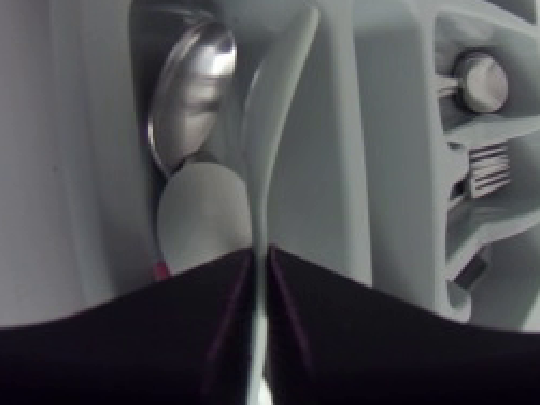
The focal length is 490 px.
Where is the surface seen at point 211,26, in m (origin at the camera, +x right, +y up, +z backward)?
(-0.013, 0.040, -0.107)

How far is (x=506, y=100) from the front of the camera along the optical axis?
331mm

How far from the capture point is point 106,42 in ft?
0.26

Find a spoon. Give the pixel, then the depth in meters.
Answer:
(201, 218), 0.108 meters

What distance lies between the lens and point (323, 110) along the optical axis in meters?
0.12

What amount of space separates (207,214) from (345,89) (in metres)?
0.05

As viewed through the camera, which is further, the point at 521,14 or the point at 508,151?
the point at 508,151

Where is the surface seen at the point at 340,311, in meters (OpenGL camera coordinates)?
(0.009, -0.015, -0.063)

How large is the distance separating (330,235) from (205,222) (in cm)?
3.9

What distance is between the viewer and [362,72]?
166 mm

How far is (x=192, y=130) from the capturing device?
110 millimetres

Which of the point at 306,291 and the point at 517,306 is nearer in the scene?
the point at 306,291

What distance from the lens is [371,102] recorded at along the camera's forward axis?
168 mm

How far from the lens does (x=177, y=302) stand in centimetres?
6.6

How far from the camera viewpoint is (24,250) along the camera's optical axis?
102 mm

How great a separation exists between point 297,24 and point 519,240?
1.032 feet

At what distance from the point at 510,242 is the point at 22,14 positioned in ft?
1.21

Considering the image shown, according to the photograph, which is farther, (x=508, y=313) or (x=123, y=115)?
(x=508, y=313)
